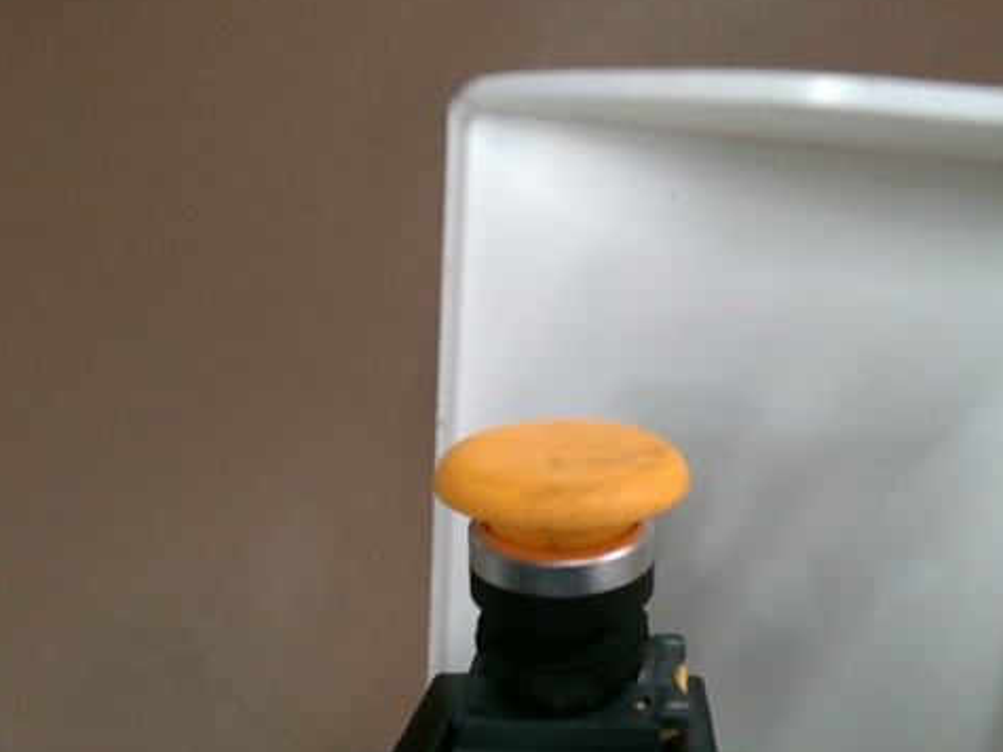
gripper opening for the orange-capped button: 4.0 cm
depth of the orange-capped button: 12.6 cm
